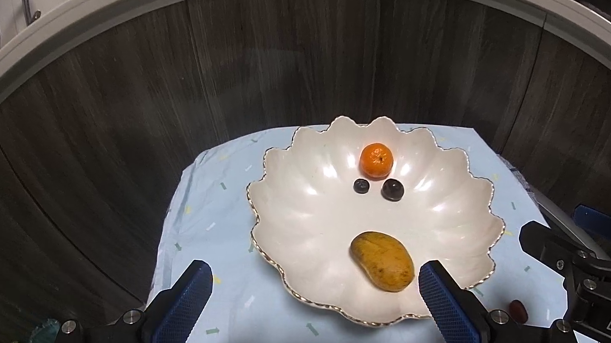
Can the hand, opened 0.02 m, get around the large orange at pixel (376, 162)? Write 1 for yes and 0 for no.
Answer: 0
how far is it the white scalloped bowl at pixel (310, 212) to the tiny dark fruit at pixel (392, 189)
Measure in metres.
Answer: 0.109
